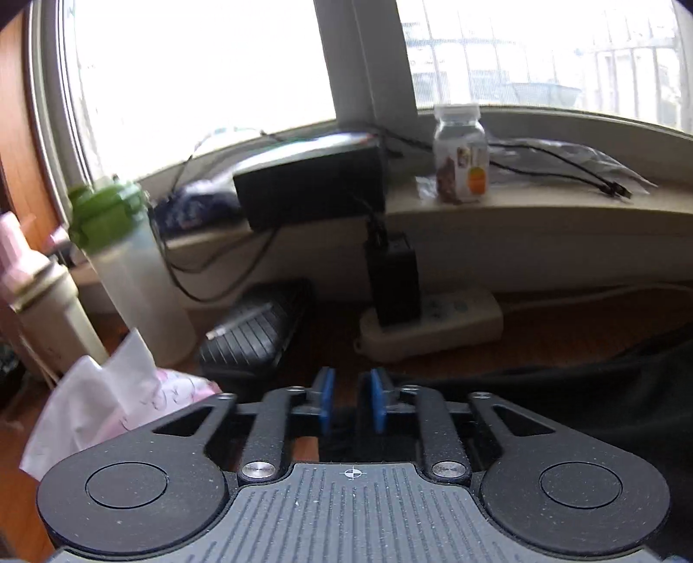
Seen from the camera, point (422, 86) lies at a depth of 0.345 m.
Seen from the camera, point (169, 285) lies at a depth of 0.288 m.
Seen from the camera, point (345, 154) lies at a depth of 0.229 m.
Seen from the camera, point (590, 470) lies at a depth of 0.046 m.
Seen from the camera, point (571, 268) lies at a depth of 0.309 m.
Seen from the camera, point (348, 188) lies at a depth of 0.241 m.
